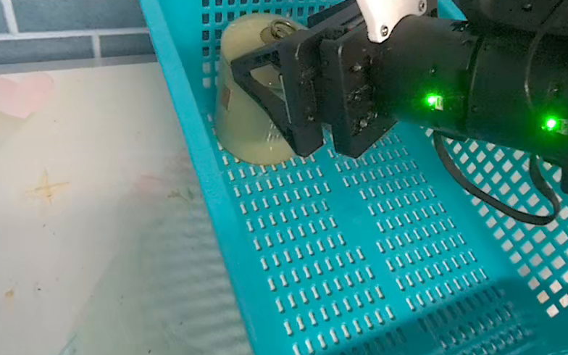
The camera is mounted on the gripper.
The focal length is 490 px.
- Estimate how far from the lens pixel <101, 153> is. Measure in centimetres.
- 39.5 centimetres
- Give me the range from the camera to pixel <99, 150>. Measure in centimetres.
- 39.6 centimetres
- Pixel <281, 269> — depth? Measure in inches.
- 14.1 inches
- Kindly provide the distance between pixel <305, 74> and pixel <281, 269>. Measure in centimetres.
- 16.3 centimetres
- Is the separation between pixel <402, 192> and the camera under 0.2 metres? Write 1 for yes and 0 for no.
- 0
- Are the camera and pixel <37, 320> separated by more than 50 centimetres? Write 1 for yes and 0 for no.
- 0
